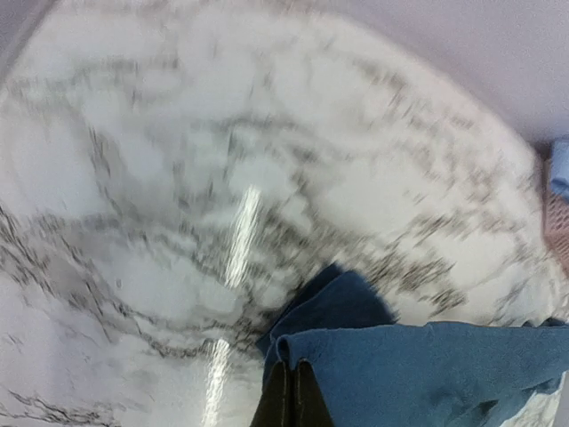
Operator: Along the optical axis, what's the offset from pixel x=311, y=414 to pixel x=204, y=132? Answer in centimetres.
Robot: Roughly 17 centimetres.
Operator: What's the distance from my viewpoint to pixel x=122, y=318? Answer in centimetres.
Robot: Roughly 19 centimetres.
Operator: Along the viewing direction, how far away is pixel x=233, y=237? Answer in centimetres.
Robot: Roughly 23 centimetres.
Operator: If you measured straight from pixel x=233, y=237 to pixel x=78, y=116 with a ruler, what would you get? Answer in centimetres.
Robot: Roughly 17 centimetres.
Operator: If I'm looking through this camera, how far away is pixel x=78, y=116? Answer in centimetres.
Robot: Roughly 20 centimetres.
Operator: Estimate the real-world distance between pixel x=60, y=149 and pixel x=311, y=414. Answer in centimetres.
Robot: Roughly 25 centimetres.
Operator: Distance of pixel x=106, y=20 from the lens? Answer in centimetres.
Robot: Roughly 21 centimetres.
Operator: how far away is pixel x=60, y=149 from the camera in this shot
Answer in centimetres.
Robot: Roughly 19 centimetres.
